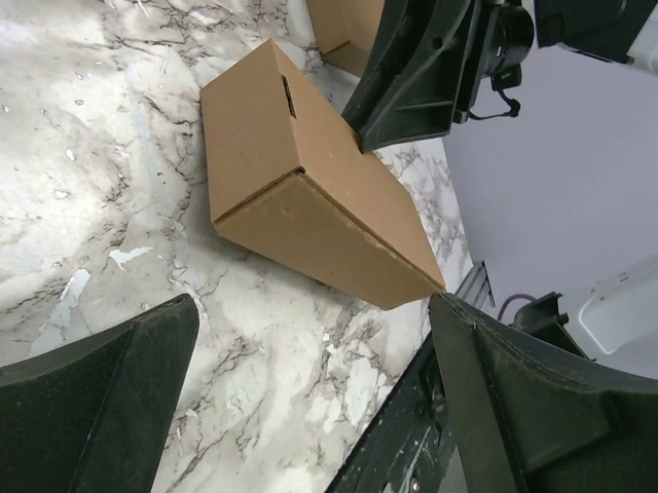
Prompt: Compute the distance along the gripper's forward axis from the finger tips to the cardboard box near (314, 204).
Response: 48 mm.

